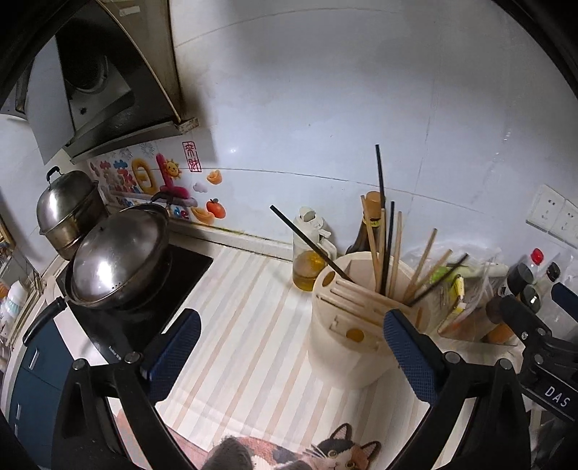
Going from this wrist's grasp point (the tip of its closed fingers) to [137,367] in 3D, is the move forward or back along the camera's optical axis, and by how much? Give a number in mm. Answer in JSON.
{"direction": "back", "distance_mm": 70}

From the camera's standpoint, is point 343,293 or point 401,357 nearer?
point 401,357

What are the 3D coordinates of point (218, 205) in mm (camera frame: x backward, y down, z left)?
(-527, -100, 181)

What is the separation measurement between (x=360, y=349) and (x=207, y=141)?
0.452 m

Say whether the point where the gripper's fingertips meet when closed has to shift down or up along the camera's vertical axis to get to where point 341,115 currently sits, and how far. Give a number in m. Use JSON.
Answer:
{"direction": "up", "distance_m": 0.232}

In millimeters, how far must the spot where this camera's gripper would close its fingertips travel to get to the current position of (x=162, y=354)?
79

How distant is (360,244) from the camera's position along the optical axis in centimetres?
37.9

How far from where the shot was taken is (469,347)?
320 mm

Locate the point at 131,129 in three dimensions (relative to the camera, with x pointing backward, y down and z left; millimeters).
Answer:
(-332, -248, 340)

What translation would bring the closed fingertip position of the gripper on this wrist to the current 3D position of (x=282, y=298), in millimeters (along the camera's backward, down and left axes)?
(-337, 78, 18)

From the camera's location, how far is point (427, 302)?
22.1cm

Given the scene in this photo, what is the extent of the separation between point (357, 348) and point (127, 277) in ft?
1.339

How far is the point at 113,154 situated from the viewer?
21.32 inches

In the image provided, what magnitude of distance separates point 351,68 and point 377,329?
336mm

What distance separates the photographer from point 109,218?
1.355 ft

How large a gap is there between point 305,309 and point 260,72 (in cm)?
45.1

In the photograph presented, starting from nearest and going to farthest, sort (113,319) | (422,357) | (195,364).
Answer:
(422,357) < (195,364) < (113,319)

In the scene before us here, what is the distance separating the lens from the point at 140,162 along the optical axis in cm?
52.3

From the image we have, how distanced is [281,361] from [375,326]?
233 millimetres

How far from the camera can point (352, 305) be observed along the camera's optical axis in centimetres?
22.9

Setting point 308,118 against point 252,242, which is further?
point 252,242

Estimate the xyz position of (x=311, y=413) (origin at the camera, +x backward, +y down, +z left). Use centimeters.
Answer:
(-29.6, 28.3, -3.5)

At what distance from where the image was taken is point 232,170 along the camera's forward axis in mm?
436

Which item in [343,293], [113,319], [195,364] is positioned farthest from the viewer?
[113,319]

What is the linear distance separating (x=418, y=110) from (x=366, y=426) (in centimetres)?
50.2

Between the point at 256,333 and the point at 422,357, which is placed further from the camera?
the point at 256,333

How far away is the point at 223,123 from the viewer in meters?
0.365
